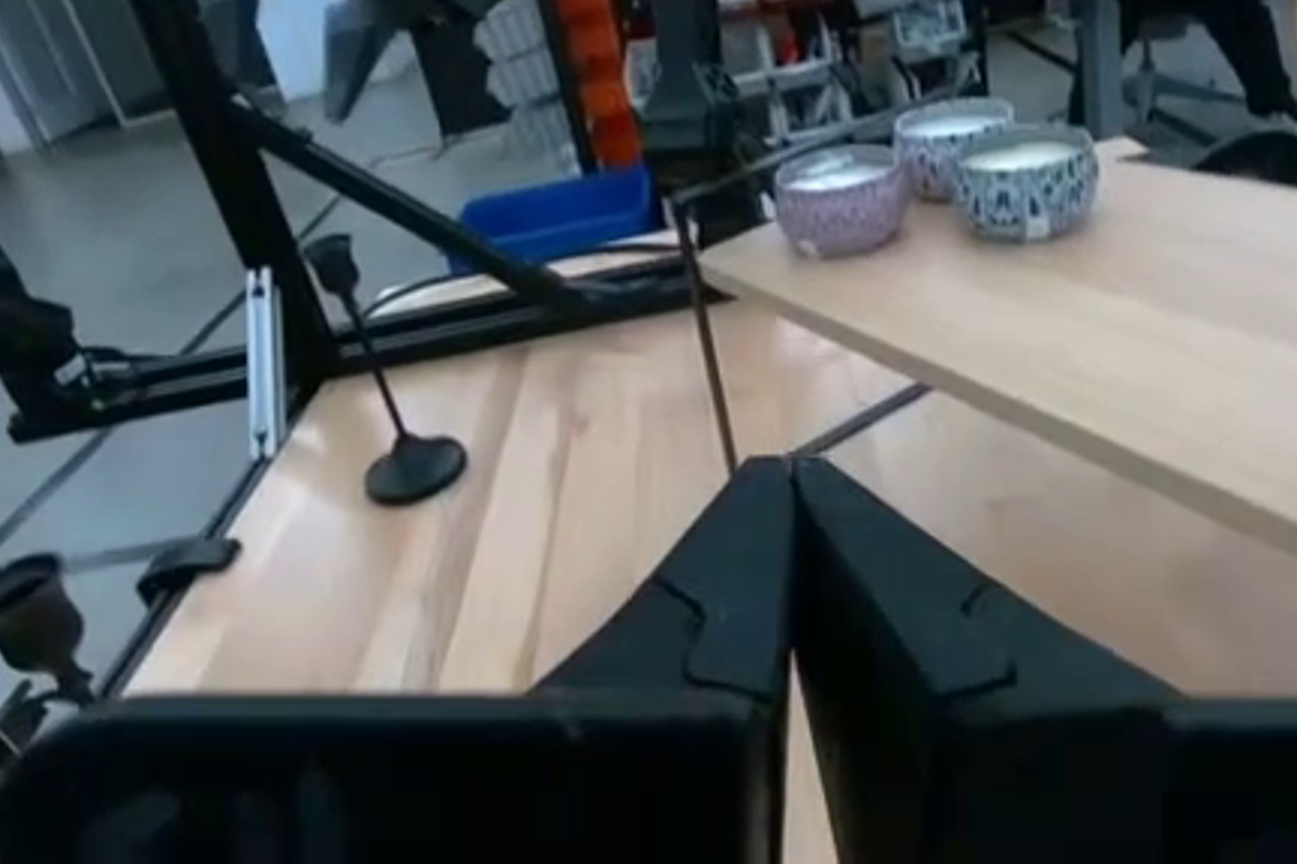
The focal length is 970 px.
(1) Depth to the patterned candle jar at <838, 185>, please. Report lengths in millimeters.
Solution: ~461 millimeters
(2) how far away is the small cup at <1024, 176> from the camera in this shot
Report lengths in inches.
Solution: ~16.1 inches
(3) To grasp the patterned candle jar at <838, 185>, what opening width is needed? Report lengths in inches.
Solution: ~2.4 inches
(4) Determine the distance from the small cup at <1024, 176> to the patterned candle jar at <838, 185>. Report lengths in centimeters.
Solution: ~8.8 centimeters
